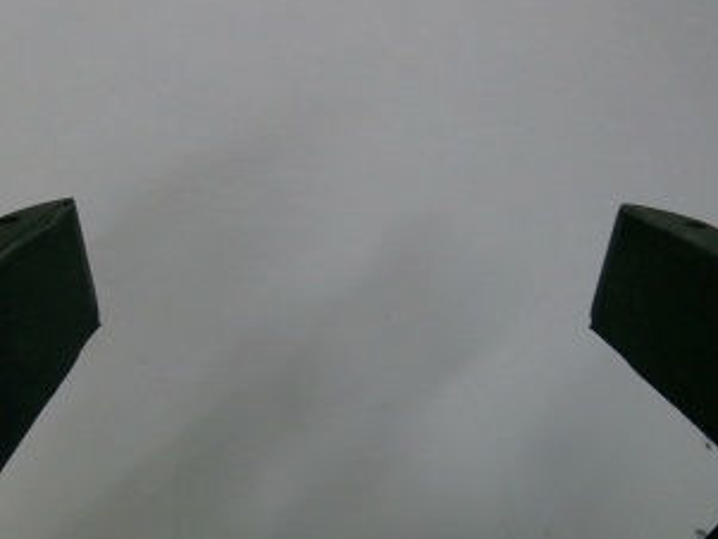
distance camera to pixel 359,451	14.8 cm
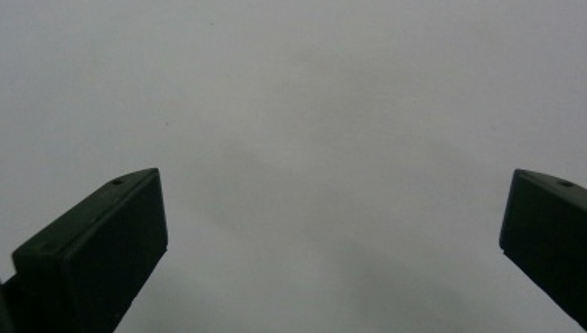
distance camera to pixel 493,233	14.8 cm
